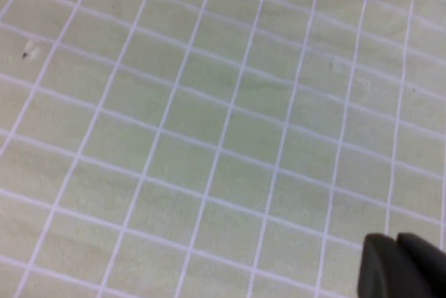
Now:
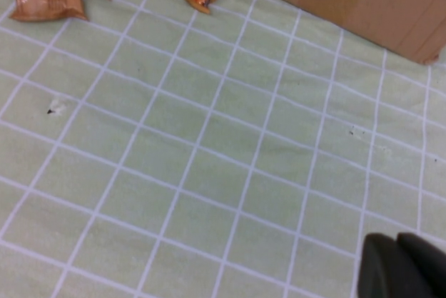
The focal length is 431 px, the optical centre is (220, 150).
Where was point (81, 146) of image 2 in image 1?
[59, 89]
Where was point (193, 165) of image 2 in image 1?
[173, 105]
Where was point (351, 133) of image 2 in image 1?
[331, 65]
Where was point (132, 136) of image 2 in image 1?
[109, 77]
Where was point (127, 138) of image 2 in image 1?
[105, 80]
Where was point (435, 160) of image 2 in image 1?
[413, 90]
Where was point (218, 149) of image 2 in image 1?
[197, 88]
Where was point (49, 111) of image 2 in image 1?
[24, 54]
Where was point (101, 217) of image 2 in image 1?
[84, 159]
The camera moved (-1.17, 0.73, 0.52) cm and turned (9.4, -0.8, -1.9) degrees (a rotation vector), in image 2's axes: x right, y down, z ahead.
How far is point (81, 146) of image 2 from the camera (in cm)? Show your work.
In image 1: (59, 89)
Lens distortion: small
With the camera's turn undone = (59, 89) rotated by (-9.4, 0.8, 1.9) degrees = (68, 155)
Shift in x = 68 − 81 = -13 px
Pixels from centre = 68 − 220 = -152 px
Depth = (focal length × move right − pixels from centre × move ahead) ÷ shift = (431 × (-1.17) − (-152) × 0.52) ÷ (-13) = (-504.27 − (-79.04)) ÷ (-13) = -425.23 ÷ (-13) = 32.7 cm
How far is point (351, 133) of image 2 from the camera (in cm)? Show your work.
In image 1: (331, 65)
Lens distortion: small
With the camera's turn undone = (331, 65) rotated by (-9.4, 0.8, 1.9) degrees = (337, 140)
Shift in x = 337 − 351 = -14 px
Pixels from centre = 337 − 220 = 117 px
Depth = (focal length × move right − pixels from centre × move ahead) ÷ shift = (431 × (-1.17) − 117 × 0.52) ÷ (-14) = (-504.27 − 60.84) ÷ (-14) = -565.11 ÷ (-14) = 40.4 cm
